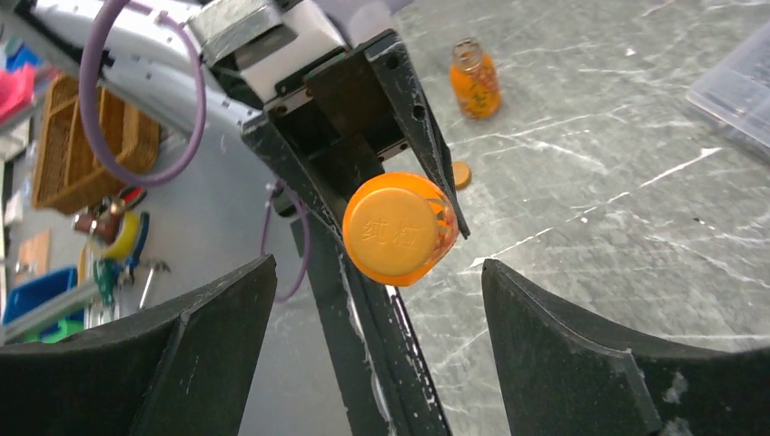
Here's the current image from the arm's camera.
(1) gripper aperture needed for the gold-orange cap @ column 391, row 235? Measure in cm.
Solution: 3.7 centimeters
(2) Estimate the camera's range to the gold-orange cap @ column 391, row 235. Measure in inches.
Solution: 6.5 inches
